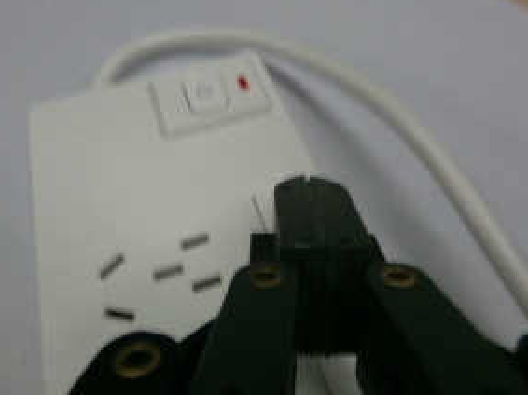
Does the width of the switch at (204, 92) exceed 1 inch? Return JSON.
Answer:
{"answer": false}
